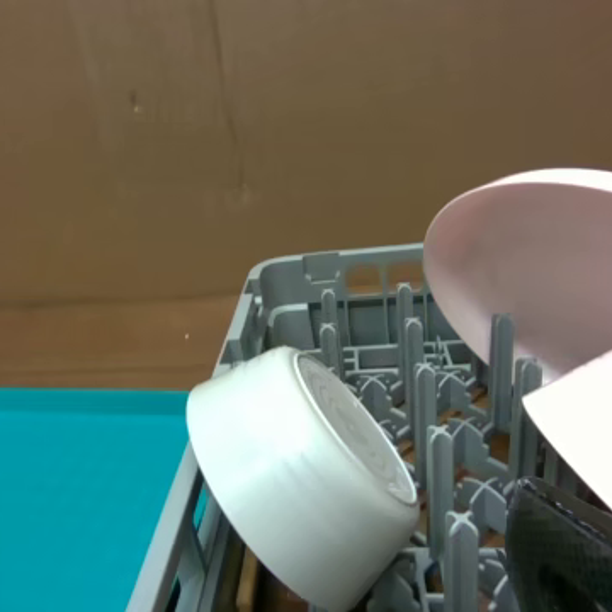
> What's the z-distance of the grey rack at (376,332) from the camera? Measure in cm.
About 44.8 centimeters
> How far left/right must the TCP travel to sit in line with the grey rack at (376,332)? Measure in cm.
Right by 10.7 centimeters
